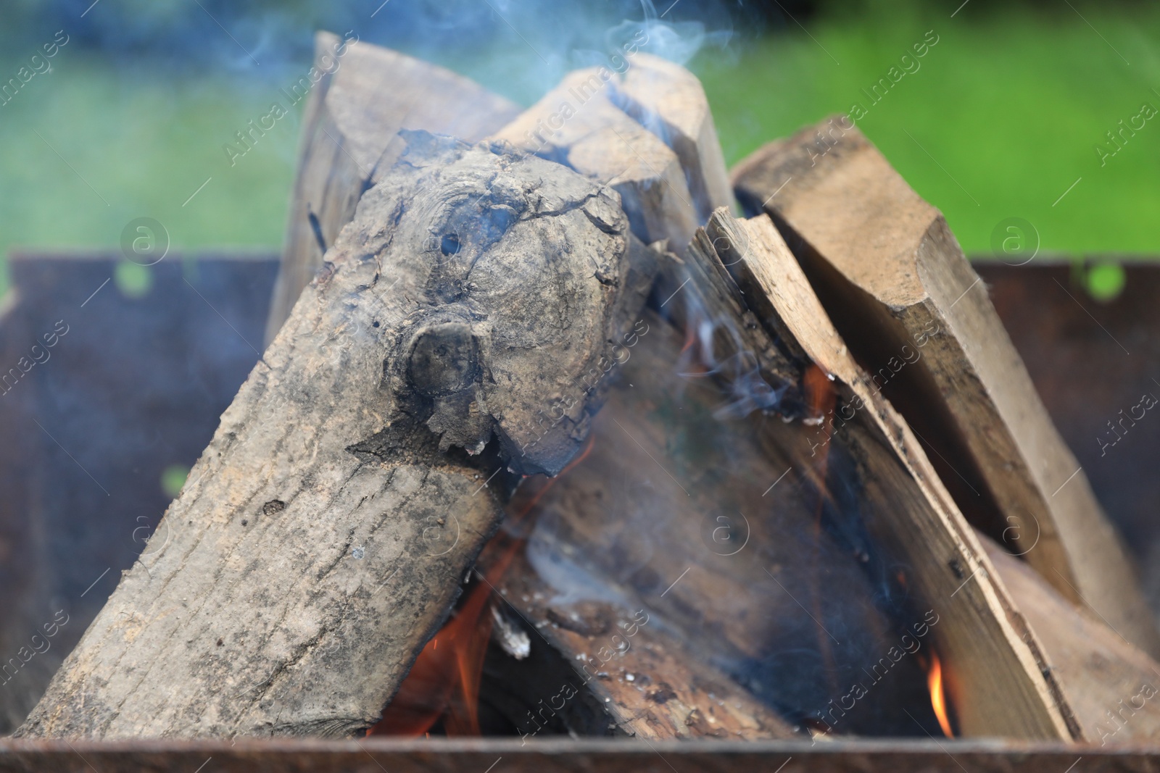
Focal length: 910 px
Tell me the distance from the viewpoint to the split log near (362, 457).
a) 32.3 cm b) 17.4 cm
a
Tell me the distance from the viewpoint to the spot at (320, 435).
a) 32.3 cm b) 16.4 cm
a
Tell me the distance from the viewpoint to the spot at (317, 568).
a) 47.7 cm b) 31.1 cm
b
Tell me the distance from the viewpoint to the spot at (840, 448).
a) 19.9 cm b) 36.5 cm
b
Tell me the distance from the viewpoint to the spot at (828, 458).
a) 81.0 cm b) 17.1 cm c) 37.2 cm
c
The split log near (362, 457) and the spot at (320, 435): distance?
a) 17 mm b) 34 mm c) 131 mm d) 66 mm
a
